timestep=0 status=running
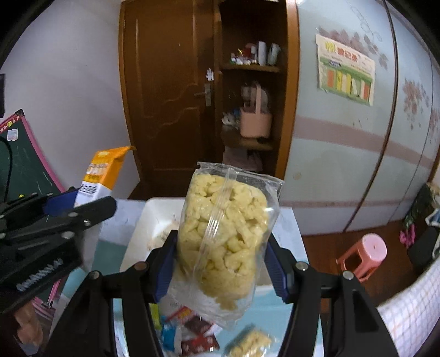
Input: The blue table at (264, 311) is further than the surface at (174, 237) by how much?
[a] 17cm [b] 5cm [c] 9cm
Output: a
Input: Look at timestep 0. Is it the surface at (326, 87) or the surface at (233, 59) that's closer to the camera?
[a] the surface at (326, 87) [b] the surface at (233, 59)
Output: a
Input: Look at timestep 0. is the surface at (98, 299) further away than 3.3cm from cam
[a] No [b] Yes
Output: b
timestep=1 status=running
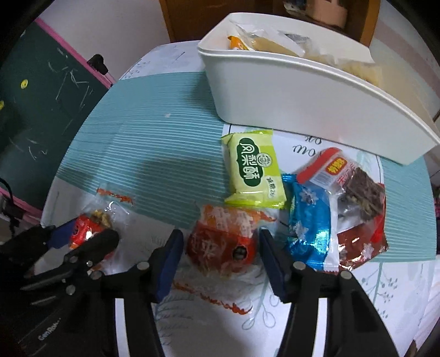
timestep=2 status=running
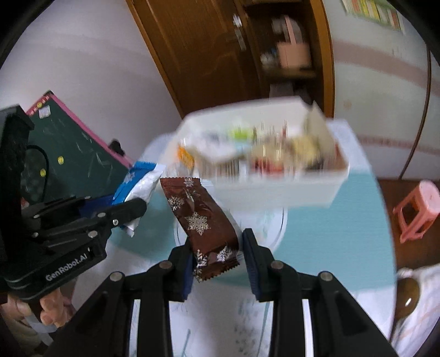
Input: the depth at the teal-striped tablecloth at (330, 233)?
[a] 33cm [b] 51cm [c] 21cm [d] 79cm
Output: c
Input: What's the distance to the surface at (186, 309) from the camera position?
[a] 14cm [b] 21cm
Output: b
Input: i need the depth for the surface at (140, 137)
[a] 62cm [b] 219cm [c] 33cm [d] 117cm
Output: d
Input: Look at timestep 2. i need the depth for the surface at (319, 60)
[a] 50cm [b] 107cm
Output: a
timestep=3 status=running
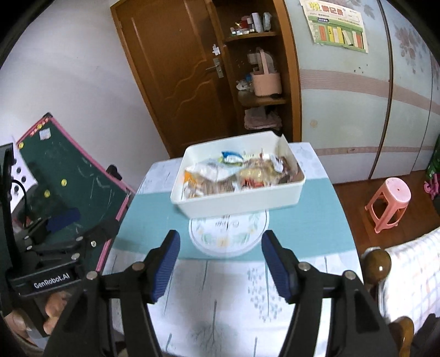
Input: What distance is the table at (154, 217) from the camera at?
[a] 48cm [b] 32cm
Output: a
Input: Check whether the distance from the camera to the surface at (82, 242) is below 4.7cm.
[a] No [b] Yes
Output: a
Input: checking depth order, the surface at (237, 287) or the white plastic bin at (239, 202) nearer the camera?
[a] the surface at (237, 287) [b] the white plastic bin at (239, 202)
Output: a
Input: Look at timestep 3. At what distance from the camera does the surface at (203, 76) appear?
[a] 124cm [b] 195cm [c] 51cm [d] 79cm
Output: a
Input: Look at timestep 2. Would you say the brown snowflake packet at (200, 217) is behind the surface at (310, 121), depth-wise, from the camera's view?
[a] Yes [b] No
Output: b
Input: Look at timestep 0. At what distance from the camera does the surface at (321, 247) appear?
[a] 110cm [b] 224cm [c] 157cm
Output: a
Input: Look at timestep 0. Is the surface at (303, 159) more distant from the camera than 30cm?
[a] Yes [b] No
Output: a
